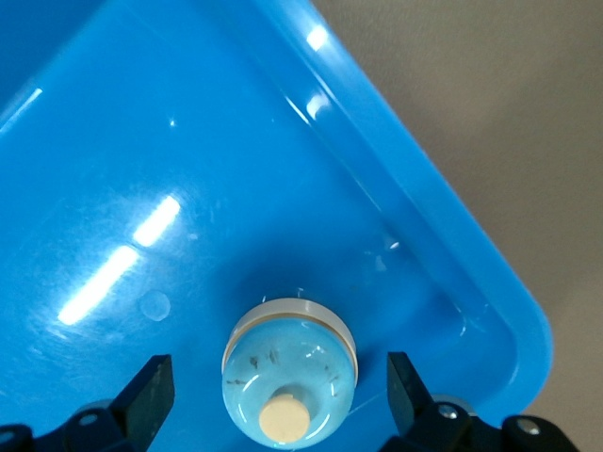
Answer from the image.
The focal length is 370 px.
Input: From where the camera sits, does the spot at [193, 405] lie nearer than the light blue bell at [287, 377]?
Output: no
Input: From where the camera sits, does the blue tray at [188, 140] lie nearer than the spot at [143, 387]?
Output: no
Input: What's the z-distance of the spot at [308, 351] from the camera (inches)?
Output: I'd say 5.5 in.
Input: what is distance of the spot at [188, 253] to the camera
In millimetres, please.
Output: Estimated at 170 mm.
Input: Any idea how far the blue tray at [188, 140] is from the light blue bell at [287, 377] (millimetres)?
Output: My estimate is 106 mm.
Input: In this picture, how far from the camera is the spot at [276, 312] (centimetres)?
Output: 15.7 cm.
